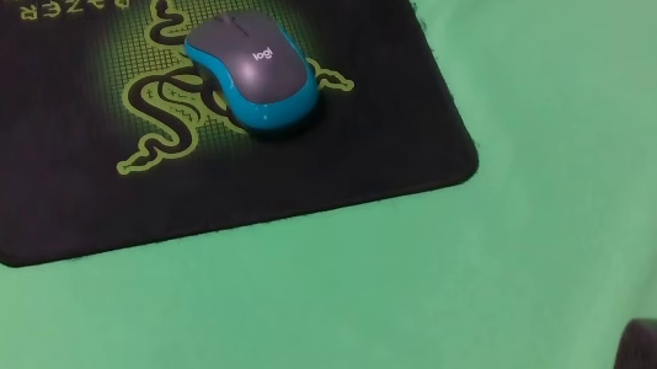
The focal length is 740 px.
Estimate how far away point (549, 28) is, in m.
0.486
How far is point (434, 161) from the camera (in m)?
0.428
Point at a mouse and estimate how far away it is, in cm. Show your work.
Position in the image: (254, 70)
Endpoints: (222, 93), (292, 39)
Apparent size = √((292 - 222)² + (93 - 39)²) = 88 px
Actual size ≈ 5.2 cm
Depth = focal length × actual size / apparent size = 740 × 5.2 / 88 = 43.7 cm
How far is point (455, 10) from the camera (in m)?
0.493
